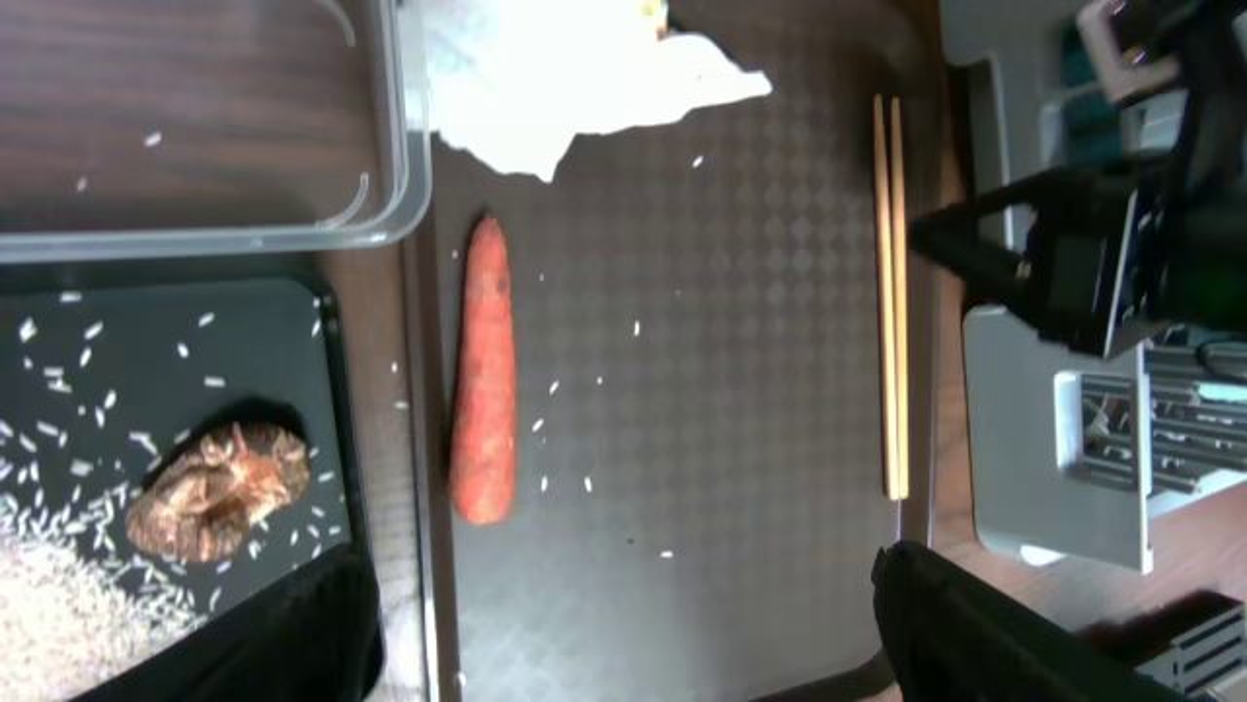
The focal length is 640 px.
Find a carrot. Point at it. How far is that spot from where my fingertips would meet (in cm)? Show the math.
Where the fingertips would meet: pixel (625, 577), depth ≈ 9.5 cm
Carrot: pixel (482, 439), depth ≈ 27.7 cm
Ahead = object depth - fingertip depth = 27.7 - 9.5 = 18.2 cm
Right of the fingertips ≈ -6.5 cm
Down from the fingertips ≈ 0.4 cm
Distance = sqrt(ahead^2 + right^2 + down^2) = sqrt(18.2^2 + (-6.5)^2 + 0.4^2) = 19.3 cm
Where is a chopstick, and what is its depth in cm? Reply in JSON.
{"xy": [893, 484], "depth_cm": 39.6}
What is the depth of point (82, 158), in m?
0.236
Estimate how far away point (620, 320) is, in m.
0.320
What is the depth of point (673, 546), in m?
0.342
